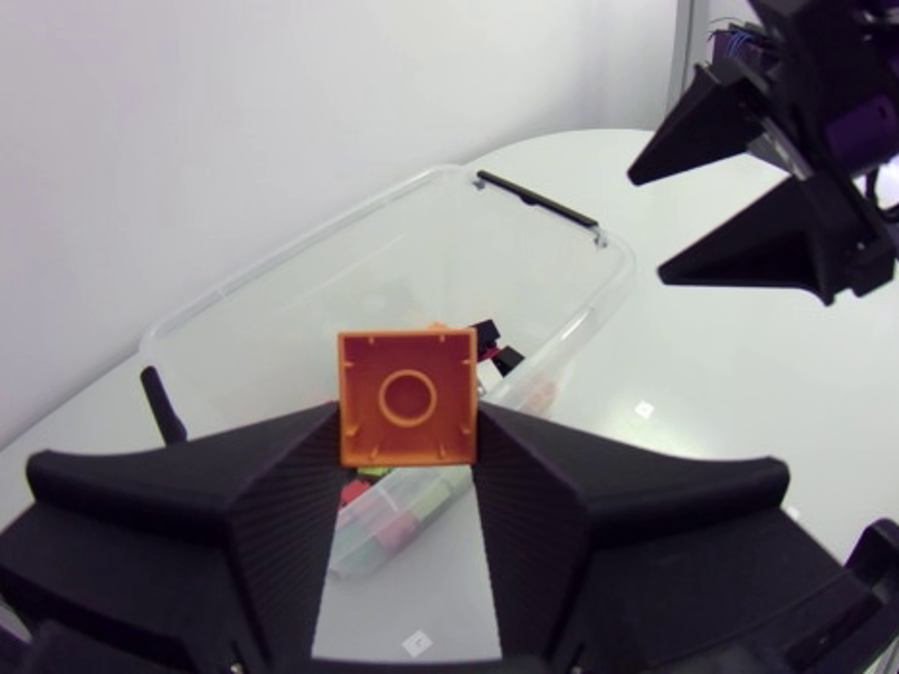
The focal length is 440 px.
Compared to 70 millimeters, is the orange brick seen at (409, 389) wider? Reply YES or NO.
NO
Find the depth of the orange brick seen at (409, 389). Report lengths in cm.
About 10.2 centimeters
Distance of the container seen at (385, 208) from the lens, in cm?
About 33.2 centimeters
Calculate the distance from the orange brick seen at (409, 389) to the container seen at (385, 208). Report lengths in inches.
About 9.7 inches
